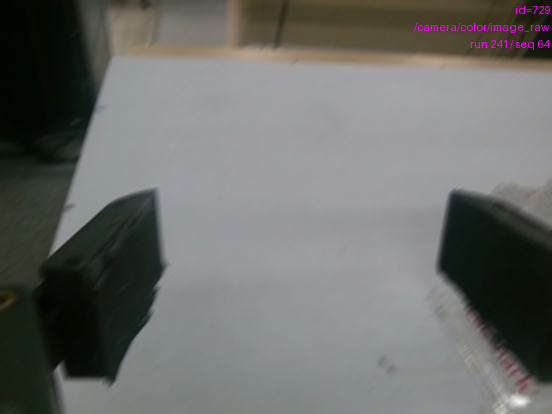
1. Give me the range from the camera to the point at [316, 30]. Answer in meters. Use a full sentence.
From the look of it, the point at [316, 30] is 1.543 metres from the camera.
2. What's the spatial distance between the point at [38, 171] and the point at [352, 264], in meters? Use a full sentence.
The point at [352, 264] lies at a distance from the point at [38, 171] of about 1.389 metres.
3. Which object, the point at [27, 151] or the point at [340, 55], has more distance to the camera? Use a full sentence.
From the camera's viewpoint, the farther of the point at [27, 151] and the point at [340, 55] is the point at [27, 151].
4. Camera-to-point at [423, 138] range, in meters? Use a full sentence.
The distance from the camera to the point at [423, 138] is 0.332 metres.
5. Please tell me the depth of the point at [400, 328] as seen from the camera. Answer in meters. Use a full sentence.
The estimated depth of the point at [400, 328] from the camera is 0.181 metres.
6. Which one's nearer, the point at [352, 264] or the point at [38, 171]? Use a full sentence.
Comparing the point at [352, 264] and the point at [38, 171], the smaller distance from the camera belongs to the point at [352, 264].
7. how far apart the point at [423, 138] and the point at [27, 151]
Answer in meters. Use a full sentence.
The real-world distance between the point at [423, 138] and the point at [27, 151] is approximately 1.325 metres.
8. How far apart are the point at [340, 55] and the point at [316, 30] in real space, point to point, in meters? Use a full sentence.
The real-world distance between the point at [340, 55] and the point at [316, 30] is approximately 1.140 metres.
